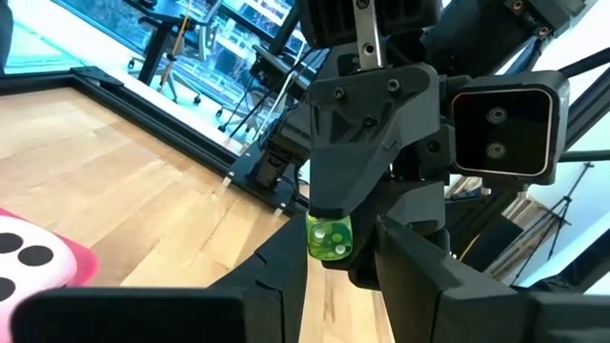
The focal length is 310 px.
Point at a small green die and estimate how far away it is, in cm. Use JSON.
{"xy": [329, 239], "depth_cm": 10.1}
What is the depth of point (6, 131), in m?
0.361
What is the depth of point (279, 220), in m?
0.561
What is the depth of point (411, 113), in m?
0.133
